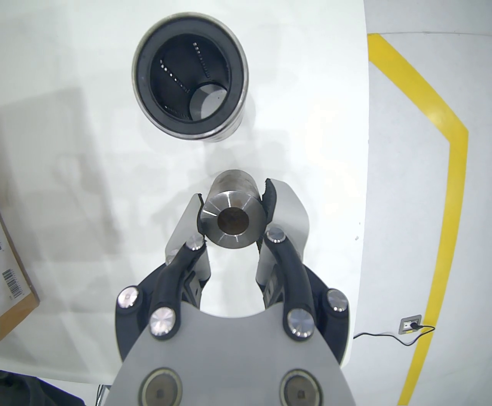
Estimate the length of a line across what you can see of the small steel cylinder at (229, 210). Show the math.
Actual size ≈ 3.3 cm
Opposite edges: (200, 219), (260, 201)
Size in pixels = √((260 − 200)² + (219 − 201)²) = 63 px
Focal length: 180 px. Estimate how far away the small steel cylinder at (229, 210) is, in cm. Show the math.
Distance from the camera = focal length × actual size ÷ size in pixels = 180 × 3.3 ÷ 63 = 9.4 cm
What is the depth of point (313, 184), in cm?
15.7
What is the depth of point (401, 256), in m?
0.797
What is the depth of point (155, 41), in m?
0.073
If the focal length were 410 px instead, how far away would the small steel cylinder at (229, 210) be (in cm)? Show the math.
Distance from the camera = focal length × actual size ÷ size in pixels = 410 × 3.3 ÷ 63 = 21.5 cm
